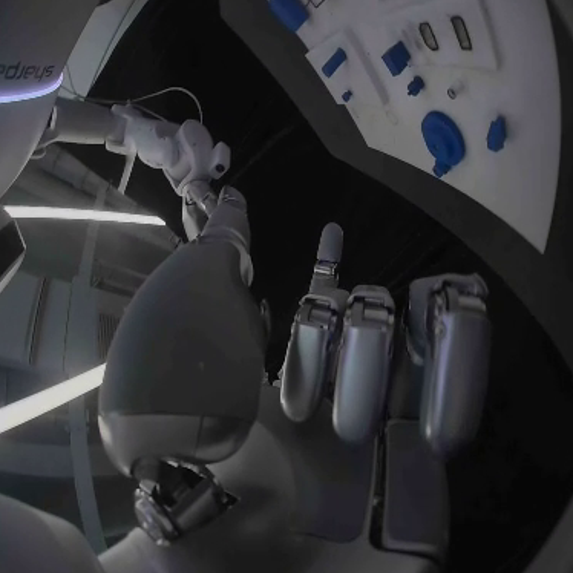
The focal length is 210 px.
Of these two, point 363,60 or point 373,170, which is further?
point 373,170

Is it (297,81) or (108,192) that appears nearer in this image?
(297,81)

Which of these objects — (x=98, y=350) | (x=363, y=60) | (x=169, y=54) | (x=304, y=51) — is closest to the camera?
(x=363, y=60)

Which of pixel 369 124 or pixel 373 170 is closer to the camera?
pixel 369 124

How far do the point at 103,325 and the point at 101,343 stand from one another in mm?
196

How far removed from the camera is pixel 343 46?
198 mm

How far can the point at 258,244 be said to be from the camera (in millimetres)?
1506

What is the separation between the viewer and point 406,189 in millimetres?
389

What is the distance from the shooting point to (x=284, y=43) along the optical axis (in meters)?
0.336

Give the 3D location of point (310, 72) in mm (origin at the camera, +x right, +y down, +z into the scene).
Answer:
(62, -382, 367)

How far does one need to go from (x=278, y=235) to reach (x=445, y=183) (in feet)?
4.025

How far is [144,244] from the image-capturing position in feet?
9.004

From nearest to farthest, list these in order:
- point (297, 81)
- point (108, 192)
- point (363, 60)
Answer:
1. point (363, 60)
2. point (297, 81)
3. point (108, 192)

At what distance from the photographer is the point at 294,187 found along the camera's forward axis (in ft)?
3.929

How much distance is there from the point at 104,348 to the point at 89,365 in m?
0.255

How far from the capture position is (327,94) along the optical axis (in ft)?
1.279

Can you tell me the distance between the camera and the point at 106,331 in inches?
72.04

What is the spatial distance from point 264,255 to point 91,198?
10.531ft

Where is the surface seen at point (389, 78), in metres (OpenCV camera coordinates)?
(0.140, -0.210, 0.197)

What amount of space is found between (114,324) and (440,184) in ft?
9.509

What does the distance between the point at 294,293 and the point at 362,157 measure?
3.418 feet

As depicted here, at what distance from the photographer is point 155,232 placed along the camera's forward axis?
2955mm

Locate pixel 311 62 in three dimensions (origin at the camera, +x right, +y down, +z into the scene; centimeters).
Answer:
(5.4, -32.8, 29.1)
